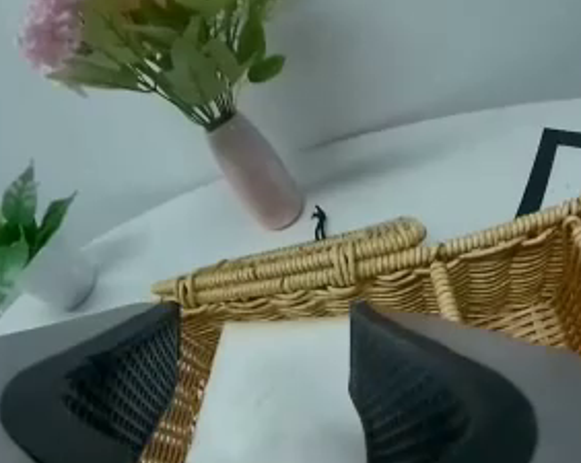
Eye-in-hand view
Input: Compute the depth of the point at (23, 381) in camera coordinates.
Output: 2.0 inches
Input: Tell me the distance from the viewpoint to the point at (283, 297).
Output: 7.6 inches
Input: Length of the straight line joining the point at (36, 252) and the point at (198, 130)?
Output: 10.8 inches
Input: I'd like the distance from the camera to the point at (143, 324).
Output: 3.7 inches
